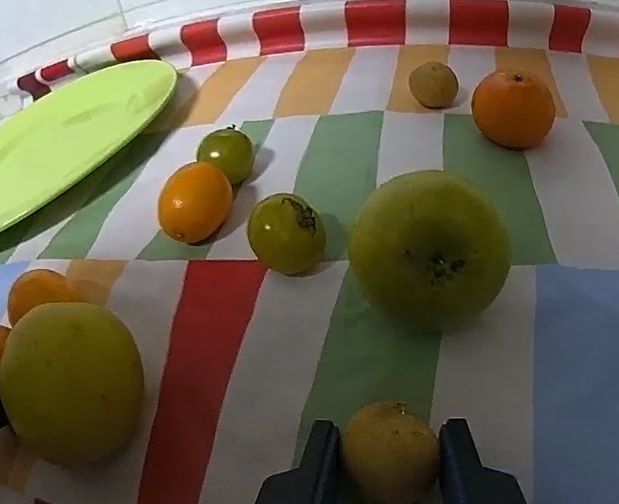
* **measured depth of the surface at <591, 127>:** 8.7 in.
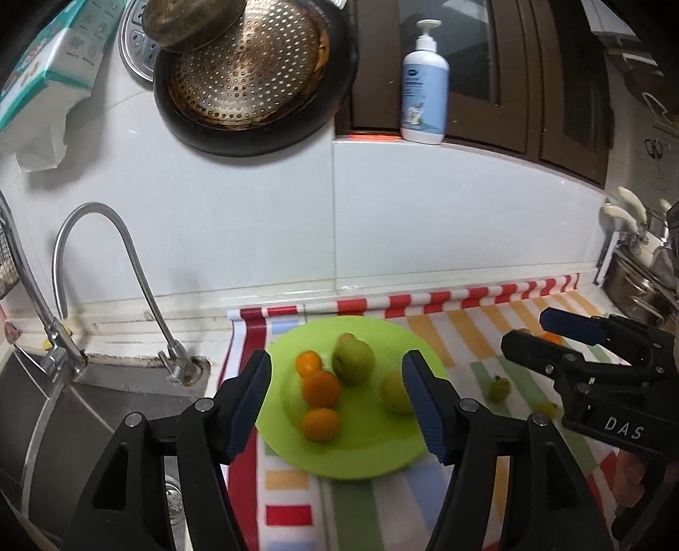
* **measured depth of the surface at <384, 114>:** 12.1 in.
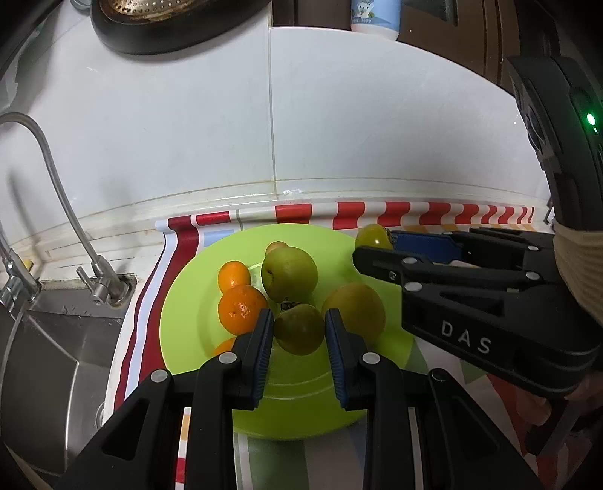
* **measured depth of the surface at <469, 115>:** 8.4 in.
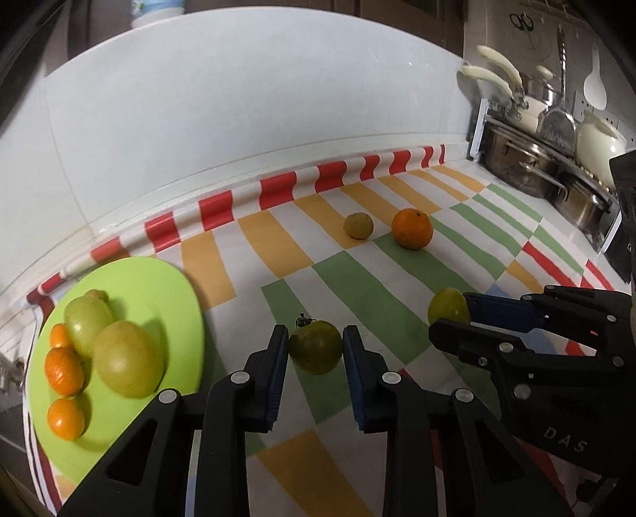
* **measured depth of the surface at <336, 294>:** 7.5 in.
